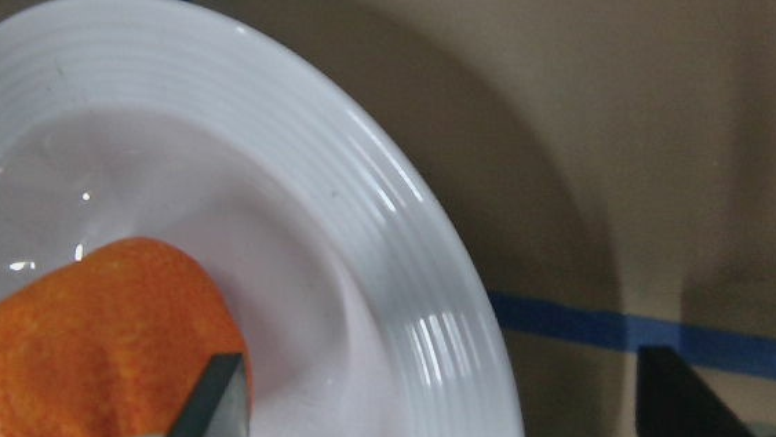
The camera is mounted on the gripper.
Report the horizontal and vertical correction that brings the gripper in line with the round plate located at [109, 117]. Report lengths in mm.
92 mm left / 61 mm up

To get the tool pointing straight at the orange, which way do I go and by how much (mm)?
89 mm left / 1 mm up

